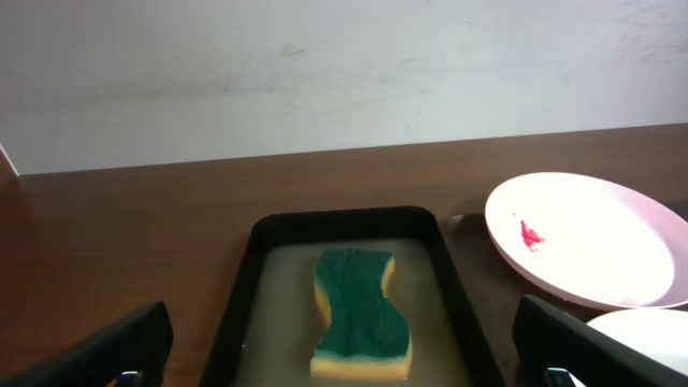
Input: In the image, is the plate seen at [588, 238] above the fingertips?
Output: Yes.
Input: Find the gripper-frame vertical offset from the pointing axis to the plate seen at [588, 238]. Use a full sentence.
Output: In gripper coordinates, the vertical correction needed to align with the plate seen at [588, 238] is 5.1 inches down.
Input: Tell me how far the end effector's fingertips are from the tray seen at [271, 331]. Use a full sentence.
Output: The Euclidean distance from the gripper fingertips to the tray seen at [271, 331] is 8.7 inches.
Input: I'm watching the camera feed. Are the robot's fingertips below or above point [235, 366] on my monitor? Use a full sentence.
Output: In the shot, the robot's fingertips are above point [235, 366].
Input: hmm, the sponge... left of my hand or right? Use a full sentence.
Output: For alignment with the sponge, the direction of travel is right.
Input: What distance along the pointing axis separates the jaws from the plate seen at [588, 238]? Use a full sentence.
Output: Only counting the approach direction, the plate seen at [588, 238] is forward of the fingertip plane by 9.3 inches.
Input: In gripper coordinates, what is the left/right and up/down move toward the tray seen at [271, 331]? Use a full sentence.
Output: The in-plane displacement from the gripper axis to the tray seen at [271, 331] amounts to 2.4 inches left and 6.3 inches down.
